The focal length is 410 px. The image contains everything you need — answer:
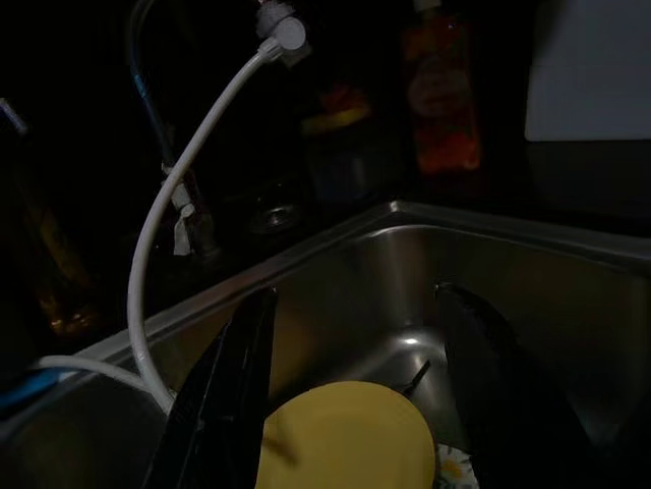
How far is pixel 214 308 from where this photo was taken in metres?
0.46

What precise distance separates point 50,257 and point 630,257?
1.726 ft

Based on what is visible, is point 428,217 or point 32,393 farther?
point 428,217

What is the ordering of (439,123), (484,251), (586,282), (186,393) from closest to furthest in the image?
1. (186,393)
2. (586,282)
3. (484,251)
4. (439,123)

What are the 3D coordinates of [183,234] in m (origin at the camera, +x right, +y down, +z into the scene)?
(-0.167, 0.001, 0.469)

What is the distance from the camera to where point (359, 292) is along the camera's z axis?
1.760 ft

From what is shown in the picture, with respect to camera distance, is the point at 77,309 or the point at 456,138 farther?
the point at 456,138

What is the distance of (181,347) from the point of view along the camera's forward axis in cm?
43.7

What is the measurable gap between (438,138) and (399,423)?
1.173ft

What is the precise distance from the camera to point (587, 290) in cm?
36.0

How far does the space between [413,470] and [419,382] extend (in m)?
0.14

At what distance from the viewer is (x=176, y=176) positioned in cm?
36.4

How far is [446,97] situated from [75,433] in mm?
554

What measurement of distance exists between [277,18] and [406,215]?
0.929 feet

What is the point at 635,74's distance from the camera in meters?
0.51

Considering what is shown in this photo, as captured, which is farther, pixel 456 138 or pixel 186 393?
pixel 456 138

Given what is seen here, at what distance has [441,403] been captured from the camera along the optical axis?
484 millimetres

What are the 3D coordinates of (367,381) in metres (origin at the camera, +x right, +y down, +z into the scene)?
(0.050, 0.193, 0.533)

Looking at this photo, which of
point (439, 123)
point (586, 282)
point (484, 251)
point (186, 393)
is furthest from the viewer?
point (439, 123)

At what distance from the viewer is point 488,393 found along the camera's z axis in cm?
7.9

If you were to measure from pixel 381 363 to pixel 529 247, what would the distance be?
9.97 inches

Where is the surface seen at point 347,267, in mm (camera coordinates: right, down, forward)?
(23, 42, 522)

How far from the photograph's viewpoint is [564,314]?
382 mm
